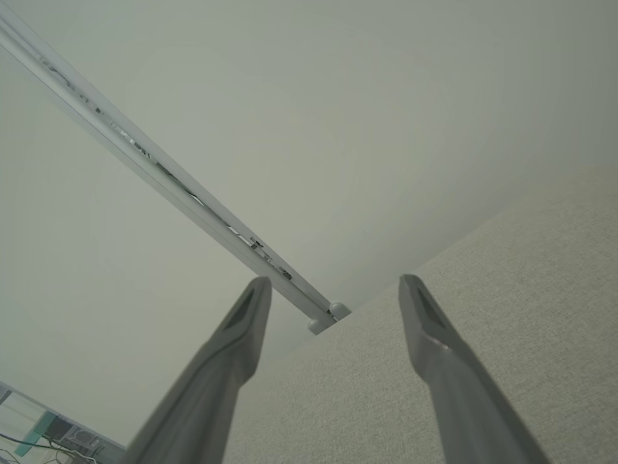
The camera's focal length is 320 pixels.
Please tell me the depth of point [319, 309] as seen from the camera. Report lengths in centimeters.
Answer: Its depth is about 80.5 cm.
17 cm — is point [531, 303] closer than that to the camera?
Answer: Nope.
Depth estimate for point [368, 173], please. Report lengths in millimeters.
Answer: It's about 635 mm away.
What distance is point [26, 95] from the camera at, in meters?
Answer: Estimated at 0.628 m.
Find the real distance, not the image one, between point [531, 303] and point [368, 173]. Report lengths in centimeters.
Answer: It comes to 42.0 cm.
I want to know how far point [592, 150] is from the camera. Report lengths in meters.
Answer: 0.563 m.
